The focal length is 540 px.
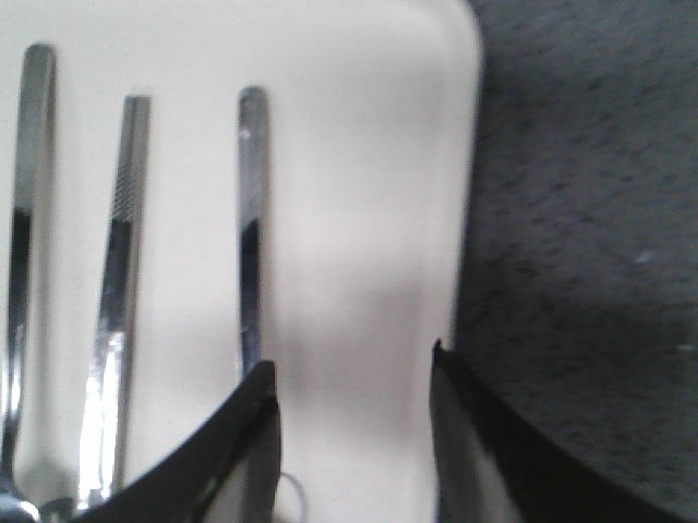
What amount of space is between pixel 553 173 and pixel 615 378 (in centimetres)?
6.8

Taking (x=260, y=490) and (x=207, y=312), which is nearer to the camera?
(x=260, y=490)

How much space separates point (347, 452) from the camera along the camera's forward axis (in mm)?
172

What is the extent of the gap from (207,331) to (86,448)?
0.054 metres

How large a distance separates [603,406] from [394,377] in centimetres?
6.6

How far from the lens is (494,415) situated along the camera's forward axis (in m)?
0.086

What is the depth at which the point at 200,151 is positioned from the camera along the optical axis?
0.586 ft

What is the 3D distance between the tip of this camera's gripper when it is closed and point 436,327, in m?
0.056

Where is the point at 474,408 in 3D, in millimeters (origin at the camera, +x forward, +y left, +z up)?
(88, -21, -26)

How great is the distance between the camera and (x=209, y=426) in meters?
0.086

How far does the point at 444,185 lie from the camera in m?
0.170

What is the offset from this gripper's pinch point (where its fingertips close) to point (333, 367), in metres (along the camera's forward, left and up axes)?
(0.057, 0.007, -0.006)

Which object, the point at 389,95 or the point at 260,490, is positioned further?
the point at 389,95

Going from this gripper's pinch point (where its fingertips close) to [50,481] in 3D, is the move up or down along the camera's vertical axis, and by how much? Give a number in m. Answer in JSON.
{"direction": "down", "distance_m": 0.044}

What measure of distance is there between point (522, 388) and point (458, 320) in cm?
2.9

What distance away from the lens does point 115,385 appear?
0.578ft

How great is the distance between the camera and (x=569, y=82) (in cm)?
17.6

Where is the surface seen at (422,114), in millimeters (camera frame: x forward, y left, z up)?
(175, -25, 44)

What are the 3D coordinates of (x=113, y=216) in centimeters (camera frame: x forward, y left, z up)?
(17.7, 7.6, 1.1)

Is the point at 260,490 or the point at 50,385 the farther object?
the point at 50,385

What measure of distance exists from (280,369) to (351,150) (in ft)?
0.246

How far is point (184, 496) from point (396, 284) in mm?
114

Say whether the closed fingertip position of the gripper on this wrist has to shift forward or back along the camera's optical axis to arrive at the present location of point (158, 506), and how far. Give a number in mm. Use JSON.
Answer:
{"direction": "back", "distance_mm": 51}

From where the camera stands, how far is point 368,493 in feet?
0.561

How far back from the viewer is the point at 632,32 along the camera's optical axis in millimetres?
175
